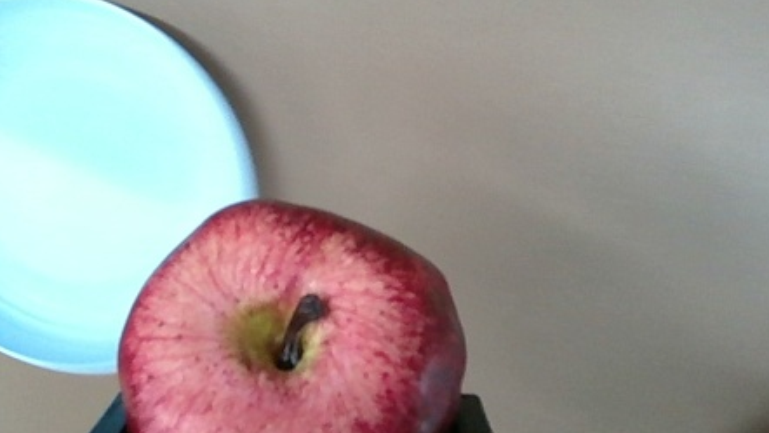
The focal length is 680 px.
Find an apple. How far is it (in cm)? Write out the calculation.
Position in the image: (293, 348)
Edge pixels: (121, 346), (449, 426)
Size in the image = √((449 - 121)² + (426 - 346)²) = 338 px
Actual size ≈ 6.5 cm
Depth = focal length × actual size / size in the image = 680 × 6.5 / 338 = 13.1 cm
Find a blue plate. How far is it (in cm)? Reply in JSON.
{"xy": [49, 145], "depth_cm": 34.5}
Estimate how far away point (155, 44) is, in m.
0.319
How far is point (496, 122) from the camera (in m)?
0.329
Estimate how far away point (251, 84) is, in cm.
33.3
